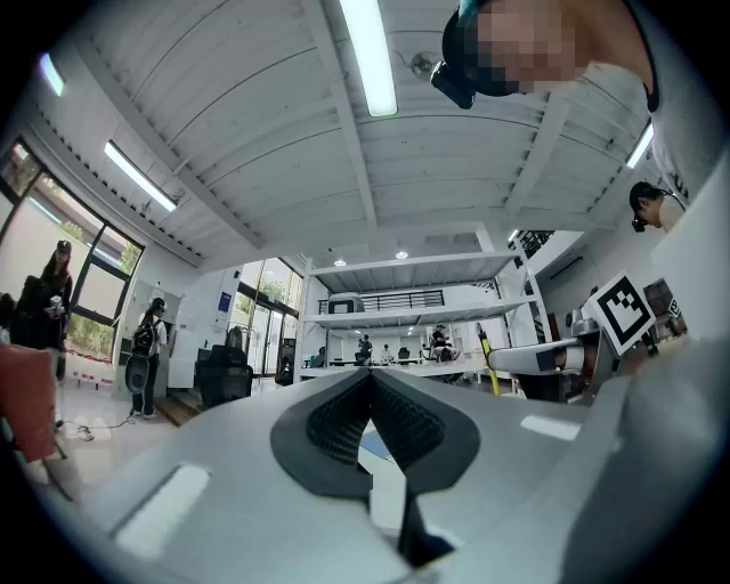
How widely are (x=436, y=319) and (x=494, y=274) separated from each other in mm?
863

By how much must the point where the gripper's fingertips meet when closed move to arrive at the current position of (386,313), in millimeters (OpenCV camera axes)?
(139, 117, 1136)

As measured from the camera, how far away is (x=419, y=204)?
2.03m

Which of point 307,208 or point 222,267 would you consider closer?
point 307,208

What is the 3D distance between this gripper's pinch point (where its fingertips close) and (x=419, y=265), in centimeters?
141.7

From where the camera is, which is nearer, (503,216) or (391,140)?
(391,140)

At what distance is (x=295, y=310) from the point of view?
6.83m

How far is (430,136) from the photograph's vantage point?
123.8cm

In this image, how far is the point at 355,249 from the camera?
17.697 ft

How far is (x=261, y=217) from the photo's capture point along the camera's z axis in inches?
82.41

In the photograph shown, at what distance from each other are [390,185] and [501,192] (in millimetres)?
1484

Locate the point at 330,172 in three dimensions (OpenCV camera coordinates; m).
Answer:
(-0.380, -1.248, 1.603)

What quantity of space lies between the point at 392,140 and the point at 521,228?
209.6 centimetres

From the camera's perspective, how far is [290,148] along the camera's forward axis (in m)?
1.30

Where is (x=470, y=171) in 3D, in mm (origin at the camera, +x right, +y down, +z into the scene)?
(1176, -1334, 1534)

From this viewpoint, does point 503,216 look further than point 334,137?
Yes

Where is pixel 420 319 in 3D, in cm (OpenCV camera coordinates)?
(48.3, 26.8, 147.8)

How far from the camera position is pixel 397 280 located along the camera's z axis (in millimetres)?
1717

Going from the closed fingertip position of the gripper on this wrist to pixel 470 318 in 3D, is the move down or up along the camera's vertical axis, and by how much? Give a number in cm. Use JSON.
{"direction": "down", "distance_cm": 24.7}

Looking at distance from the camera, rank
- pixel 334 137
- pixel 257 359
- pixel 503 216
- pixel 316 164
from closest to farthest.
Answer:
pixel 334 137, pixel 316 164, pixel 503 216, pixel 257 359

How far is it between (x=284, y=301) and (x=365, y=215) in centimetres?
532.2

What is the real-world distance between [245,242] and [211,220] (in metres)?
0.66

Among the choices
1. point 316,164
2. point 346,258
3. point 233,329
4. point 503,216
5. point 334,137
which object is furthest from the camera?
point 346,258

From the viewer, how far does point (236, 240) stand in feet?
8.22

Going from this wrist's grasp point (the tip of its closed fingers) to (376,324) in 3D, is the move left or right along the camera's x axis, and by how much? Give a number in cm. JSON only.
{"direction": "right", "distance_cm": 9.9}

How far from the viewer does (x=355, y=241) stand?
2.30 meters

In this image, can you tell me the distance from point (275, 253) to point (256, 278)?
3062 millimetres
